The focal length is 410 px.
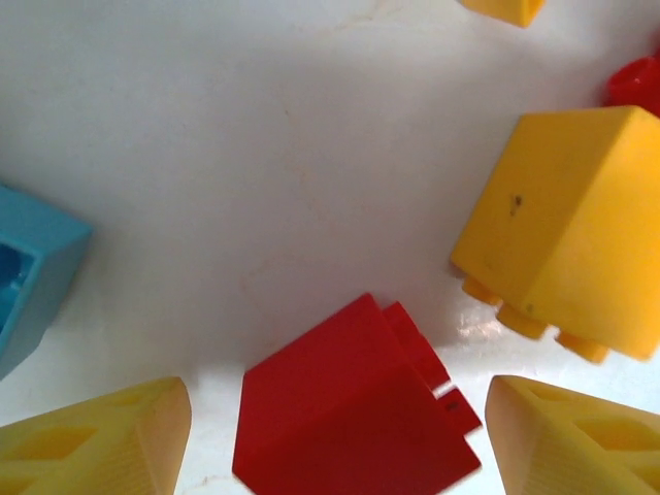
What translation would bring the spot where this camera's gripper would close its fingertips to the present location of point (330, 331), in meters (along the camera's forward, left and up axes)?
(0.001, 0.002, 0.015)

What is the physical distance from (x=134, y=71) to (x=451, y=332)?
0.10 metres

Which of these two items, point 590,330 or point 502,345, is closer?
point 590,330

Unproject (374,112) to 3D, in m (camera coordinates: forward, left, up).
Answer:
(0.089, -0.010, 0.029)

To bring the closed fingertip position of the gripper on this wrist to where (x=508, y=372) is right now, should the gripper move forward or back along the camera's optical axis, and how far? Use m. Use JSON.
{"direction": "forward", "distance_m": 0.019}

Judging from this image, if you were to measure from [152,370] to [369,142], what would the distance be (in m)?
0.07

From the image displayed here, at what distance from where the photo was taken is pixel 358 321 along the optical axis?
9.0cm

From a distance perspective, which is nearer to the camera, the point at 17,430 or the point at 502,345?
the point at 17,430

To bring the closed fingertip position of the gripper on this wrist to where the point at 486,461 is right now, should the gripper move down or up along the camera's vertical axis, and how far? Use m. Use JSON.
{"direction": "down", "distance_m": 0.030}

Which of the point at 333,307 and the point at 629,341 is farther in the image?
the point at 333,307

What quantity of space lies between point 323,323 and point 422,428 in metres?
0.04

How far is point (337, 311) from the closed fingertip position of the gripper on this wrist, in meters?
0.02

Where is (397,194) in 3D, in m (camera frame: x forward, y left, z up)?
(0.094, -0.016, 0.012)

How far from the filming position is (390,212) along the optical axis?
95 millimetres

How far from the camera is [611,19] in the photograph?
0.09 metres

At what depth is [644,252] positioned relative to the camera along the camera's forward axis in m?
0.07

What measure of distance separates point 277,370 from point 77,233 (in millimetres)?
51

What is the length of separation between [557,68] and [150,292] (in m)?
0.11

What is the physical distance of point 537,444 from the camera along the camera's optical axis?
72mm

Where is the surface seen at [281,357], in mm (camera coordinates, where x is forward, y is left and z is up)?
(98, 12, -27)

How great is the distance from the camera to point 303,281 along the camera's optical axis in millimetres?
97

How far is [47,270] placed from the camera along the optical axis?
0.07m

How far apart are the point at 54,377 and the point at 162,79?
0.243 ft

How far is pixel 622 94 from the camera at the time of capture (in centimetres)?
8.6

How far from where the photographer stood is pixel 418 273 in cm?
10.1
